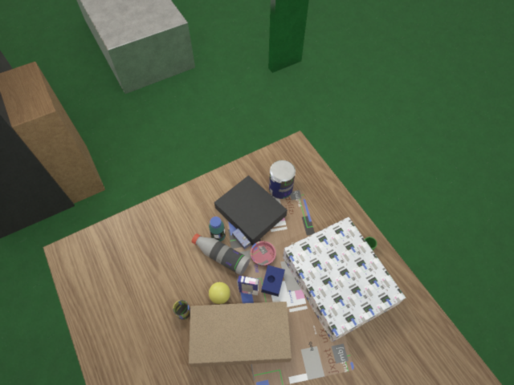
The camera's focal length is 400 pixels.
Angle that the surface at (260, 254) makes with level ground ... 0°
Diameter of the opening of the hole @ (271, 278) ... 0.8 inches
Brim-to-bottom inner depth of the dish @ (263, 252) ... 0.6 inches
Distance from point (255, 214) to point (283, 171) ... 5.9 inches
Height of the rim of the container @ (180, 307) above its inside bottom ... 1.5 inches
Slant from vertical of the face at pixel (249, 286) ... 1°
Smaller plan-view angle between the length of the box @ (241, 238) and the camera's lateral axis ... 51°
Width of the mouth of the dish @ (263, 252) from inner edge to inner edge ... 2.5 inches
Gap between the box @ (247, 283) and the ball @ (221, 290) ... 0.9 inches
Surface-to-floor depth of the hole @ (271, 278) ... 0.6 inches
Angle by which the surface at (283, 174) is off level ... 0°
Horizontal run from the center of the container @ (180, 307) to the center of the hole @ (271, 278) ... 9.7 inches
